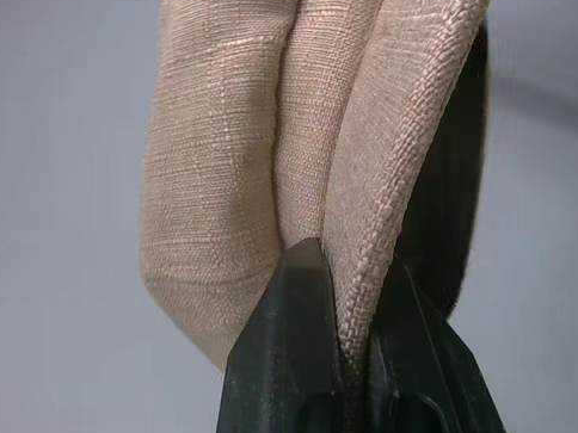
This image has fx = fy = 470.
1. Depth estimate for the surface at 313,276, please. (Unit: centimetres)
7.4
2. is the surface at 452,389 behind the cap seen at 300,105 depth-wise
no
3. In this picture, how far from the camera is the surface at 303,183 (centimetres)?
10.9
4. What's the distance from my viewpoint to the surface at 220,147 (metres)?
0.106
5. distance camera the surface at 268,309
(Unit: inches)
2.7
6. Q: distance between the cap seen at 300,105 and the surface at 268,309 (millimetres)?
58
